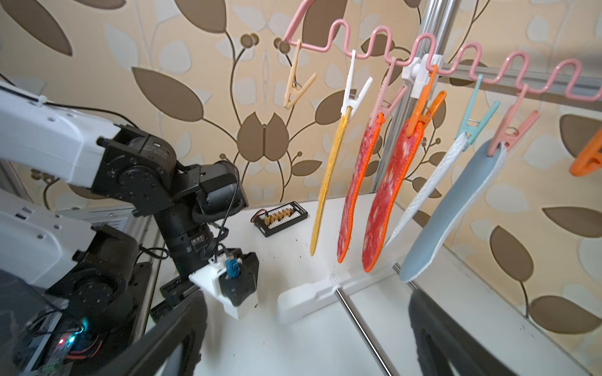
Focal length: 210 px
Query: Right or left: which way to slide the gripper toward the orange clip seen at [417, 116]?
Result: right
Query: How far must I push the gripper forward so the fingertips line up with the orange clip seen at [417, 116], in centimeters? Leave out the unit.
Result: 20.5
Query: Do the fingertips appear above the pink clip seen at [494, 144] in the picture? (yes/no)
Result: no
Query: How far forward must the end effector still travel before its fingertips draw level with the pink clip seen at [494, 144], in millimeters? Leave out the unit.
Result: 187
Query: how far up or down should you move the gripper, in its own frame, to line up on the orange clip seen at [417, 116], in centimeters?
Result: up by 4.1
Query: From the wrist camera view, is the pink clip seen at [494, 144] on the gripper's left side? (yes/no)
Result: no
